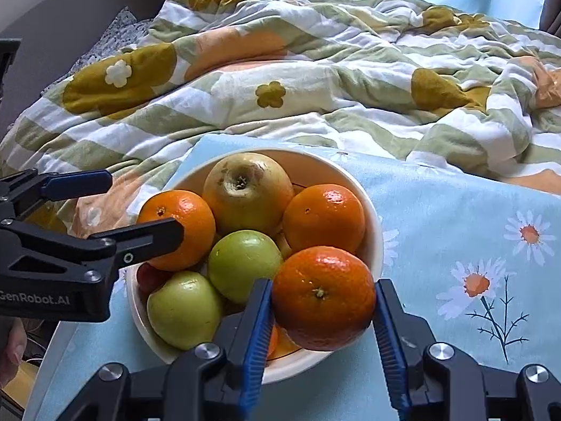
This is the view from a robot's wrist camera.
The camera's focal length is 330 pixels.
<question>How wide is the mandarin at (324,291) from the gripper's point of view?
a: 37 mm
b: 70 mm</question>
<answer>a</answer>
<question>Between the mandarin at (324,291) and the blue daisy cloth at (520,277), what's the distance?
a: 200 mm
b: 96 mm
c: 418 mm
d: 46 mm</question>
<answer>a</answer>
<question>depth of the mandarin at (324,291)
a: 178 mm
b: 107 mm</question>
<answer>b</answer>
